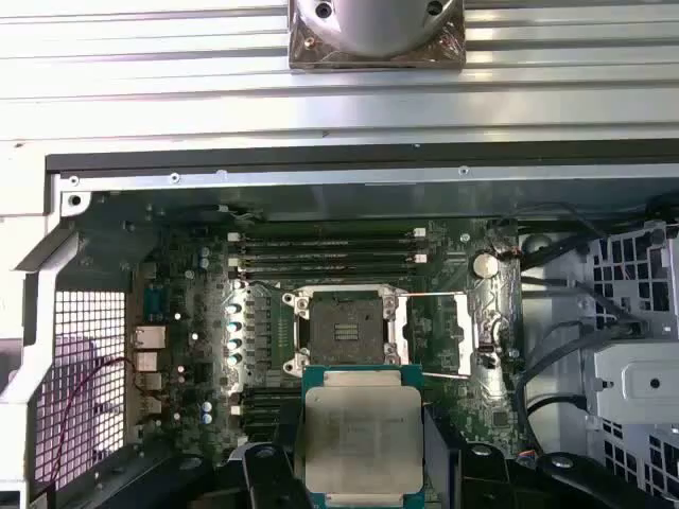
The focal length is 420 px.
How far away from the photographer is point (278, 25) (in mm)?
387

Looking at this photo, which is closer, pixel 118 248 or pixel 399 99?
pixel 118 248

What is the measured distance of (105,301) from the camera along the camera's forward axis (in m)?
0.286

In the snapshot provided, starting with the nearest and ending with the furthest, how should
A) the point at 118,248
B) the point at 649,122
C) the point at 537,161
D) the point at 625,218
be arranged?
the point at 537,161, the point at 118,248, the point at 625,218, the point at 649,122

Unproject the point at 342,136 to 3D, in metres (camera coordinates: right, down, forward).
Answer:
(0.005, -0.108, 0.370)

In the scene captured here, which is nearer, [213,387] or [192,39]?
[213,387]

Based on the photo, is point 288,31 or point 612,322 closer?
point 612,322

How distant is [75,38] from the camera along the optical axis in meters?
0.374

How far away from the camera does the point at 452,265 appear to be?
343mm

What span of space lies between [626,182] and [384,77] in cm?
23.5

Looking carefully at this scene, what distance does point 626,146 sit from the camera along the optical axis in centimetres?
19.7

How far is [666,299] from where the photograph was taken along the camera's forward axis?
26.7cm

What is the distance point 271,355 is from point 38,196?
0.198 meters

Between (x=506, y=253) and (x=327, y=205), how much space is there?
154mm

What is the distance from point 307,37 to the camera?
37.5 centimetres

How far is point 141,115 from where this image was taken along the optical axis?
14.70 inches

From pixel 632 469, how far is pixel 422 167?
28.2cm

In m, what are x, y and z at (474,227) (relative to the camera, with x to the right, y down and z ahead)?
(0.113, -0.026, 0.345)

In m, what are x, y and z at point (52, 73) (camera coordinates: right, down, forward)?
(-0.254, -0.166, 0.371)

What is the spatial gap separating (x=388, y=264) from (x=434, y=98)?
160 mm

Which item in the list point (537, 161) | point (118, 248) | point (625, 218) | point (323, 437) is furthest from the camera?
point (625, 218)

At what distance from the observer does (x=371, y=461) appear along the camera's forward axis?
0.155m

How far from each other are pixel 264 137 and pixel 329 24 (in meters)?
0.109
